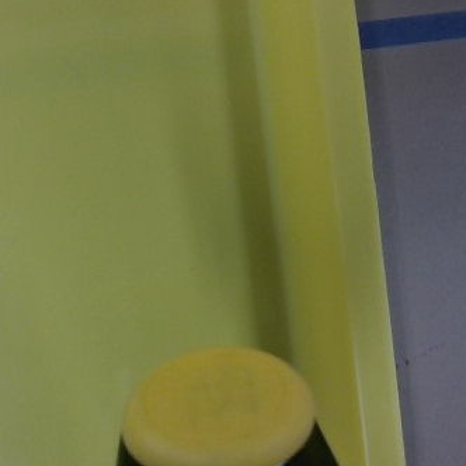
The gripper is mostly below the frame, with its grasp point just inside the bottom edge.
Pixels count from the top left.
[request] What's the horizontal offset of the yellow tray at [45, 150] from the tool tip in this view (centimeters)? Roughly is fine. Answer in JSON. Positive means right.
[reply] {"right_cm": -5}
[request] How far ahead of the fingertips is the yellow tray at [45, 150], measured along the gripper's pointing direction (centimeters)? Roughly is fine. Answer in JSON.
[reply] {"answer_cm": 6}
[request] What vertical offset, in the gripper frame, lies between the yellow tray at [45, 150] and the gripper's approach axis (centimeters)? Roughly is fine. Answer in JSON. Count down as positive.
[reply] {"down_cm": -7}
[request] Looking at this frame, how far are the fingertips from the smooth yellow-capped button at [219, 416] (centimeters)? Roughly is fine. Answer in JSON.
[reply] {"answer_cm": 3}
